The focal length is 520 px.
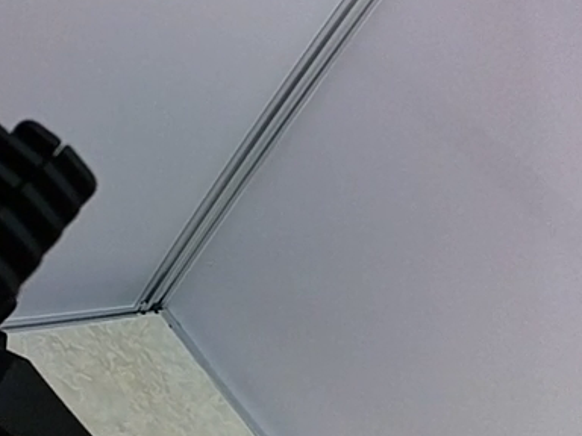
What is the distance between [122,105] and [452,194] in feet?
1.333

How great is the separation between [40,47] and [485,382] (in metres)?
0.616

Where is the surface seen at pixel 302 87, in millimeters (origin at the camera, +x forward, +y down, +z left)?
(720, -186, -17)

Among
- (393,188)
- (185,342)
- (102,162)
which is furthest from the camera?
(185,342)

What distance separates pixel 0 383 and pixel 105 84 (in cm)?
45.9

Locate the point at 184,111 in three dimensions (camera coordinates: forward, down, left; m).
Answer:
(0.622, -0.133, 0.131)

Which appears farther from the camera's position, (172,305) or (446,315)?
(172,305)

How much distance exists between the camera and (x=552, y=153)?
564 millimetres

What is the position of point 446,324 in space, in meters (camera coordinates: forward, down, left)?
(0.618, 0.131, -0.195)

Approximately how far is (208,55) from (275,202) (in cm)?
24.8

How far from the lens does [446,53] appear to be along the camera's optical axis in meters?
0.632

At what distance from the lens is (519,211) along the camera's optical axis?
22.90 inches

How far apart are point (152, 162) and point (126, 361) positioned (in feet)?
0.896

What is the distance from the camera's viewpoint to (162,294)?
83.9cm

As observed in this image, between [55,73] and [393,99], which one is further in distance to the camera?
[393,99]

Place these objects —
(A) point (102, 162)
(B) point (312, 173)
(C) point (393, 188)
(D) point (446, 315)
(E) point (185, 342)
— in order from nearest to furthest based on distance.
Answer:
(A) point (102, 162) < (D) point (446, 315) < (C) point (393, 188) < (B) point (312, 173) < (E) point (185, 342)

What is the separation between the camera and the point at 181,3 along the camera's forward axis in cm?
50.4

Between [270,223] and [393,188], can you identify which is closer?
[393,188]

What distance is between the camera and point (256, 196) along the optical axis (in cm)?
76.7

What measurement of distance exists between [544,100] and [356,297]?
351 millimetres

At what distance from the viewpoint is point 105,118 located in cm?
53.5

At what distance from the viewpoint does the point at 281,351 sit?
732mm

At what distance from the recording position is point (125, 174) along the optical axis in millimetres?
620
